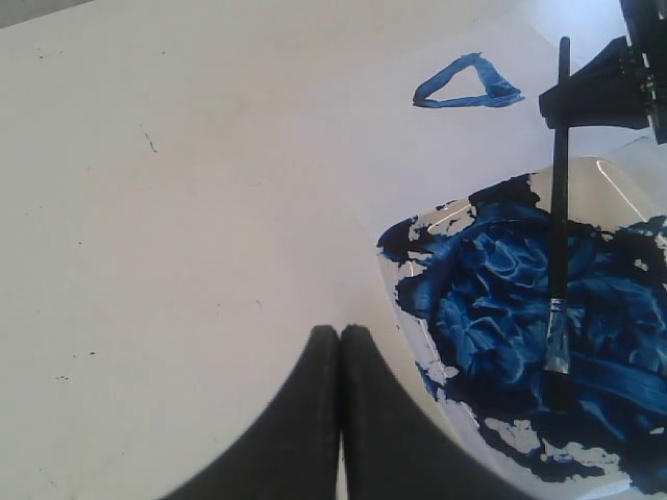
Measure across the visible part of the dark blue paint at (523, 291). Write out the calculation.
Actual span ≈ 22.1 cm
Endpoints: (523, 177), (523, 465)
Span in the image = 465 − 177 = 288 px
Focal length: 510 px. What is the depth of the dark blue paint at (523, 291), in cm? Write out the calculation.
Distance = focal length × actual span / span in the image = 510 × 22.1 / 288 = 39.1 cm
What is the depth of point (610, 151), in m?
0.471
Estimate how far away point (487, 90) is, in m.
0.526
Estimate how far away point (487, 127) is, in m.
0.493
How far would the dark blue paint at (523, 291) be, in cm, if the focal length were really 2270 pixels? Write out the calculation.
Distance = focal length × actual span / span in the image = 2270 × 22.1 / 288 = 174.2 cm
